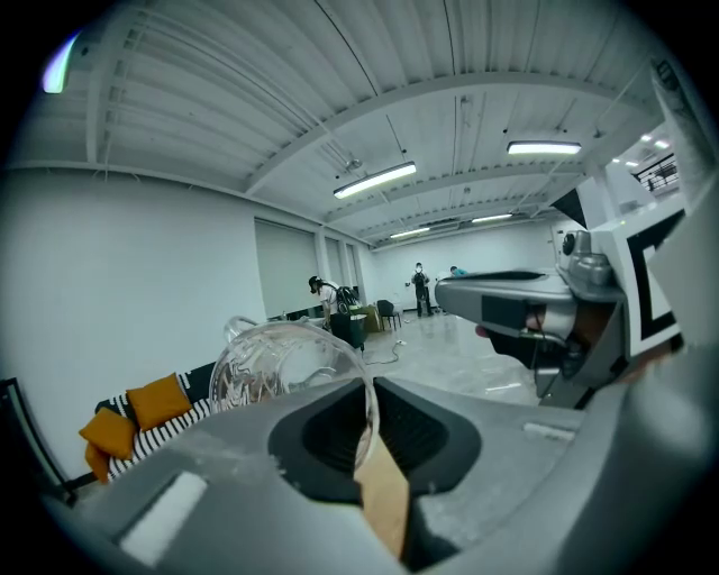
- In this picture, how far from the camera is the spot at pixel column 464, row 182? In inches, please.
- Roughly 89.7 in.
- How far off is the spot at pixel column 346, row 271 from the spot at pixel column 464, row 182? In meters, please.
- Looks like 3.164 m.
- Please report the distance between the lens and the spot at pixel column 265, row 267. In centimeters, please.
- Somewhere near 238.4 cm.
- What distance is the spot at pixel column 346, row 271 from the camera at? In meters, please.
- The spot at pixel column 346, row 271 sits about 4.260 m away.
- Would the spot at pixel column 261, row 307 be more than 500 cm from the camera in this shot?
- no
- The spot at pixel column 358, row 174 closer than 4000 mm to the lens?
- yes
